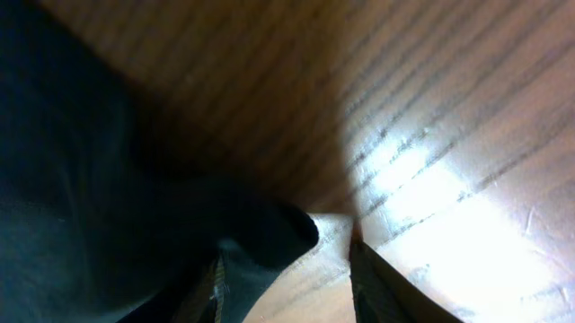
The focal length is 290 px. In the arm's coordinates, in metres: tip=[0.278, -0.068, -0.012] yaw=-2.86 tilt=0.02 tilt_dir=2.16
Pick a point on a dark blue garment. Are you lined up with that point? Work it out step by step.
Dark blue garment: pixel (110, 229)
Where the gripper would land: (284, 267)
Gap right in the picture ≈ -0.052 m
Gap up in the picture ≈ 0.016 m
Picture right, in the arm's axes = (cos(yaw), sin(yaw)) = (cos(-2.86), sin(-2.86)) = (-0.961, -0.278)
Picture up, in the arm's axes = (-sin(yaw), cos(yaw)) = (0.278, -0.961)
Move = gap right × picture right + gap up × picture up = -0.052 × (-0.961, -0.278) + 0.016 × (0.278, -0.961) = (0.054, -0.001) m
Target = tip + move = (0.278, -0.068) + (0.054, -0.001) = (0.332, -0.069) m
Distance to move = √(0.054² + (-0.001)²) = 0.054 m
Lined up (within 0.02 m)? 0.054 ≥ 0.02, so no
